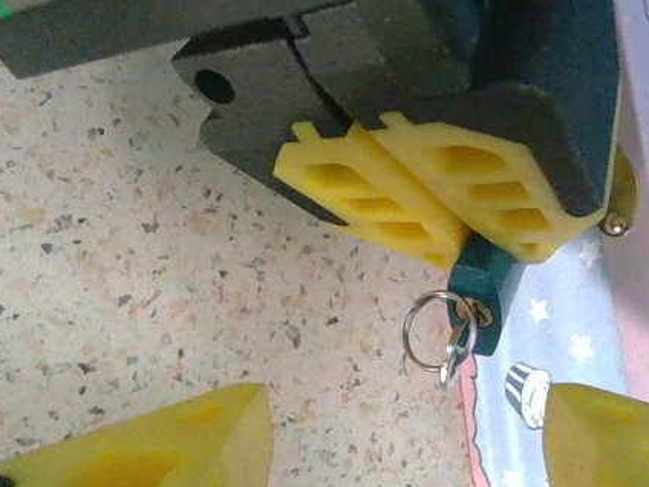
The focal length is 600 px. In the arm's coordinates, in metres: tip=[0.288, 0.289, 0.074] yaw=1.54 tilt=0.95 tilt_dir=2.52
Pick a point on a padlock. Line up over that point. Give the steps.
Padlock: at (489, 270)
Where the gripper would land: (240, 396)
Error right in the image ≈ 0.021 m
Error up in the image ≈ 0.025 m
Image right, in the arm's axes = (cos(yaw), sin(yaw)) = (cos(1.54), sin(1.54)) = (0.031, 1.000)
Image up, in the arm's axes = (-sin(yaw), cos(yaw)) = (-1.000, 0.031)
Move = error right × image right + error up × image up = 0.021 × (0.031, 1.000) + 0.025 × (-1.000, 0.031) = (-0.024, 0.022) m
Target = tip + move = (0.288, 0.289) + (-0.024, 0.022) = (0.264, 0.311) m
Length of the move = √((-0.024)² + 0.022²) = 0.033 m
Lined up before moving (within 0.02 m)? 0.033 ≥ 0.02, so no
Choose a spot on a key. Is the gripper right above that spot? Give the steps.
Key: at (461, 313)
Where the gripper would land: (240, 396)
Error right in the image ≈ 0.023 m
Error up in the image ≈ 0.018 m
Image right, in the arm's axes = (cos(yaw), sin(yaw)) = (cos(1.54), sin(1.54)) = (0.031, 1.000)
Image up, in the arm's axes = (-sin(yaw), cos(yaw)) = (-1.000, 0.031)
Move = error right × image right + error up × image up = 0.023 × (0.031, 1.000) + 0.018 × (-1.000, 0.031) = (-0.017, 0.024) m
Target = tip + move = (0.288, 0.289) + (-0.017, 0.024) = (0.271, 0.313) m
Length of the move = √((-0.017)² + 0.024²) = 0.029 m
Lined up (within 0.02 m)? 0.029 ≥ 0.02, so no
